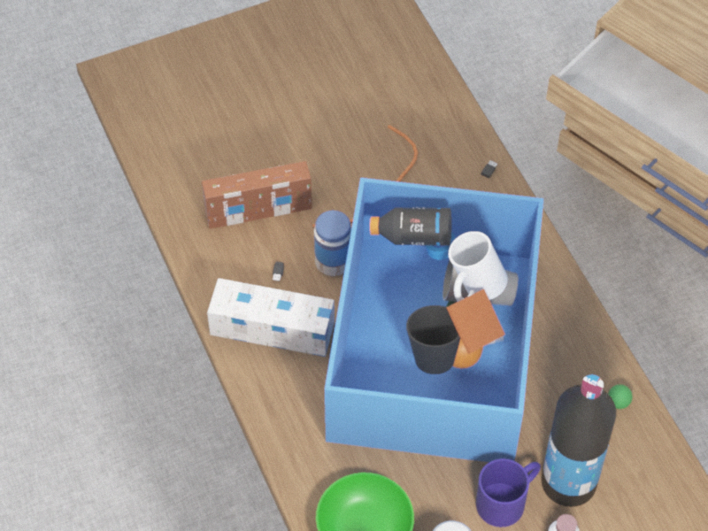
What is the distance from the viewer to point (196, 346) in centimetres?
358.9

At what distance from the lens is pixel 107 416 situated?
349.8 cm

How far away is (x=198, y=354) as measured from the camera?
357.8 centimetres

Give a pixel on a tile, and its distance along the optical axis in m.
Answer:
[475,321], 2.669 m

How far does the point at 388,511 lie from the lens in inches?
104.54

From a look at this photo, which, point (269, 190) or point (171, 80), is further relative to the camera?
point (171, 80)

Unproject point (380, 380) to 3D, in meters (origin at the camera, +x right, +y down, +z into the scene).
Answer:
(0.042, 0.186, 2.788)

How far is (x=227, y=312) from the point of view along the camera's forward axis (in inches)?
109.34

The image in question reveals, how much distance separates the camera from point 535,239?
273.9cm

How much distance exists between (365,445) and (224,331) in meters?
0.307

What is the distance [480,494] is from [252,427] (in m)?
0.391

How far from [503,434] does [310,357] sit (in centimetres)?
36.9

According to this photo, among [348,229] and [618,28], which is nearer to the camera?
[348,229]

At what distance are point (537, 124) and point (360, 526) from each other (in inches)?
59.79

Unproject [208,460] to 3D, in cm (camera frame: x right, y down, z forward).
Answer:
(-29.2, 39.2, 344.3)

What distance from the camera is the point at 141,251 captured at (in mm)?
3720

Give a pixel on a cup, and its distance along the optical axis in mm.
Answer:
(433,339), 2737 mm

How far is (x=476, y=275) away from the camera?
268.0cm

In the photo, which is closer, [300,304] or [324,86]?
[300,304]
